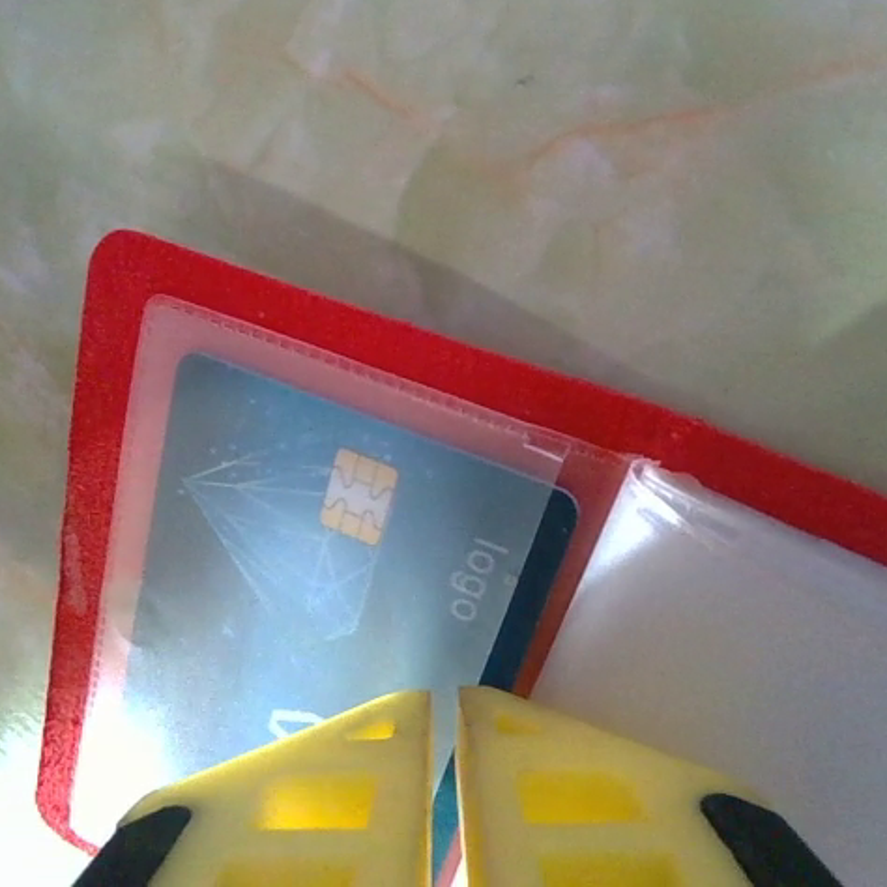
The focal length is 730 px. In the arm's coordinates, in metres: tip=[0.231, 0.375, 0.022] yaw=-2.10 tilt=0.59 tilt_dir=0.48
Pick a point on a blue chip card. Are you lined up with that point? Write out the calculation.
Blue chip card: pixel (373, 552)
Going straight down, the gripper lands at: (478, 693)
Error right in the image ≈ -0.008 m
Error up in the image ≈ 0.023 m
Image right, in the arm's axes = (cos(yaw), sin(yaw)) = (cos(-2.10), sin(-2.10)) = (-0.505, -0.863)
Image up, in the arm's axes = (-sin(yaw), cos(yaw)) = (0.863, -0.505)
Move = error right × image right + error up × image up = -0.008 × (-0.505, -0.863) + 0.023 × (0.863, -0.505) = (0.024, -0.005) m
New position = tip + move = (0.231, 0.375) + (0.024, -0.005) = (0.255, 0.370) m
Distance to move = √(0.024² + (-0.005)²) = 0.025 m
Lined up (within 0.02 m)? 0.025 ≥ 0.02, so no
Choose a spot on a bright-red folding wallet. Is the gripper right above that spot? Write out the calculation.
Bright-red folding wallet: pixel (96, 552)
Going straight down, the gripper lands at: (478, 693)
Error right in the image ≈ -0.054 m
Error up in the image ≈ 0.019 m
Image right, in the arm's axes = (cos(yaw), sin(yaw)) = (cos(-2.10), sin(-2.10)) = (-0.505, -0.863)
Image up, in the arm's axes = (-sin(yaw), cos(yaw)) = (0.863, -0.505)
Move = error right × image right + error up × image up = -0.054 × (-0.505, -0.863) + 0.019 × (0.863, -0.505) = (0.044, 0.037) m
New position = tip + move = (0.231, 0.375) + (0.044, 0.037) = (0.275, 0.412) m
Distance to move = √(0.044² + 0.037²) = 0.057 m
Lined up (within 0.02 m)? 0.057 ≥ 0.02, so no
